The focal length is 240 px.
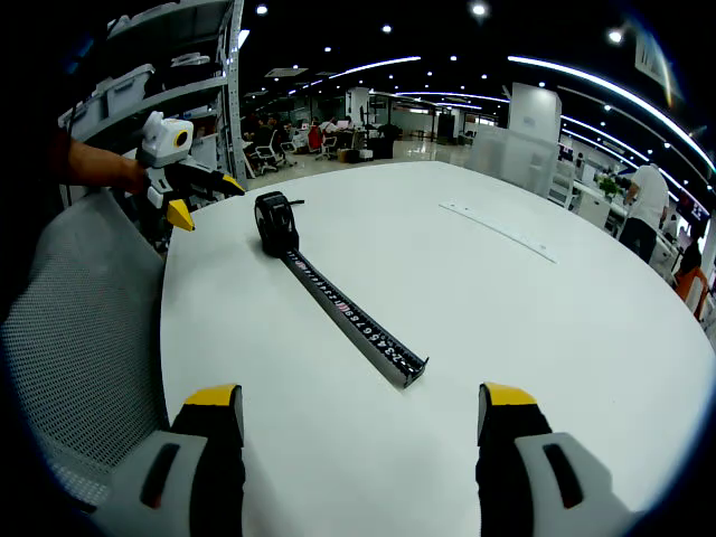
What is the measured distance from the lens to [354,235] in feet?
1.281

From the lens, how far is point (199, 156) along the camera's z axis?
93.8cm

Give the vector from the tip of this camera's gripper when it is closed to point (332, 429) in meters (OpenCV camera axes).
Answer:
(-0.027, 0.054, 0.026)

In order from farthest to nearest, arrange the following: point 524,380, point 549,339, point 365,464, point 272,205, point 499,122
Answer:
1. point 499,122
2. point 272,205
3. point 549,339
4. point 524,380
5. point 365,464

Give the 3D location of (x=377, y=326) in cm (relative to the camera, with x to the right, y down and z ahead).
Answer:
(1.4, 4.7, 22.1)

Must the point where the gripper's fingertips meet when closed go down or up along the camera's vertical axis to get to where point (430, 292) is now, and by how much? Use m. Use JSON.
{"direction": "up", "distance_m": 0.042}

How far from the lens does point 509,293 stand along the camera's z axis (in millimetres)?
276

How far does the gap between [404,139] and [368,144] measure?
1.339 m

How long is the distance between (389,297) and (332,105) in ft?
22.471

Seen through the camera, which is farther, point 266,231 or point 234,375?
point 266,231

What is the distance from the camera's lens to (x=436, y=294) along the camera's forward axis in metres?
0.275

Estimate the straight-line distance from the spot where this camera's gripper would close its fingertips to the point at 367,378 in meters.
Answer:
0.068

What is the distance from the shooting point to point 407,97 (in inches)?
197.01

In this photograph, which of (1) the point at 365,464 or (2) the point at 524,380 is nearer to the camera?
(1) the point at 365,464

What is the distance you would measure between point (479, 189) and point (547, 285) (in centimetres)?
50.4

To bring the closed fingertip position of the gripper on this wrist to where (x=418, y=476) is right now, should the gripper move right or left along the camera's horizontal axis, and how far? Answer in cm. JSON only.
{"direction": "right", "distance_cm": 3.6}

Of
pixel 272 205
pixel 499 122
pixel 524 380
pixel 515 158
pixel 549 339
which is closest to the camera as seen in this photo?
pixel 524 380

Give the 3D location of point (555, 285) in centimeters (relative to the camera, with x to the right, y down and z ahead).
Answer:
(31.0, 1.5, 28.8)

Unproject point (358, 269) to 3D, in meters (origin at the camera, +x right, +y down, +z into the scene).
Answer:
(-0.005, -0.010, 0.314)

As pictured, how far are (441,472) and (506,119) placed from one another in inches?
274.73

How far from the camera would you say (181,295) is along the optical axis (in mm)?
262

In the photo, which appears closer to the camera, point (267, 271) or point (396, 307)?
point (396, 307)

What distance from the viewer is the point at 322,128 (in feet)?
15.115

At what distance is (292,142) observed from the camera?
4.330 meters

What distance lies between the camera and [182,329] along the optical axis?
0.709 feet

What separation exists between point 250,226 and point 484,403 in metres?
0.468

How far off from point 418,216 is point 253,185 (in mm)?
3854
